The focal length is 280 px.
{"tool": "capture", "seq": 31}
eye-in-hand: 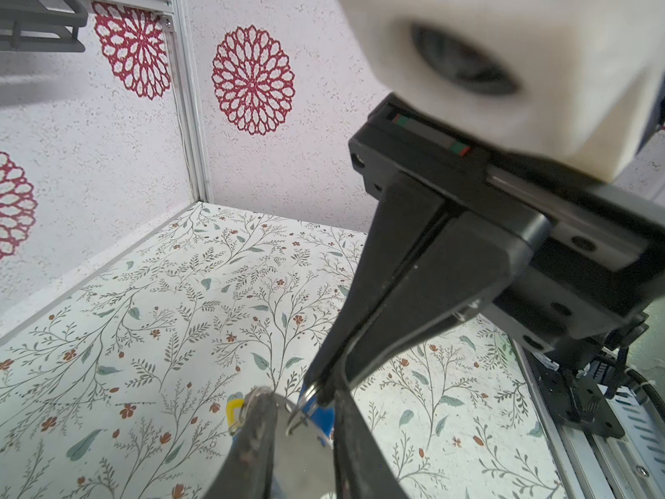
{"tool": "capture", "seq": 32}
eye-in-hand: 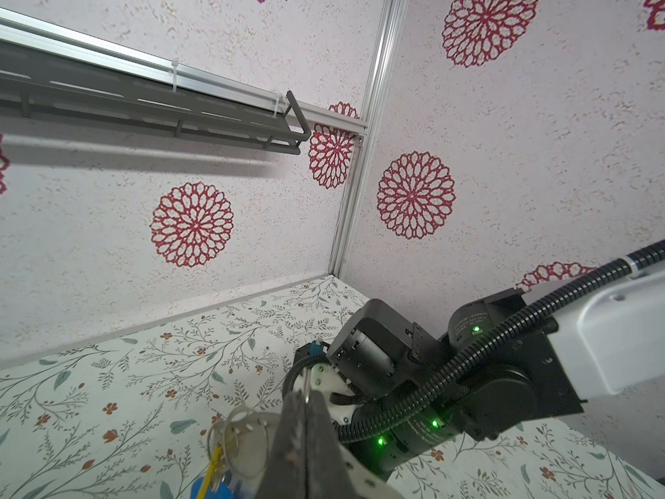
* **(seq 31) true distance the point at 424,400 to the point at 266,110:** 63.0 cm
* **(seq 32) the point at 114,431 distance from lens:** 32.5 cm
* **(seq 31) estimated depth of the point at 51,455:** 26.1 cm
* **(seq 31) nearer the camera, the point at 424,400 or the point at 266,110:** the point at 424,400
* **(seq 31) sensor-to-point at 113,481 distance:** 25.4 cm
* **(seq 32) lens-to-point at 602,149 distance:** 52.7 cm
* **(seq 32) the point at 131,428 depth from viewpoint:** 33.3 cm
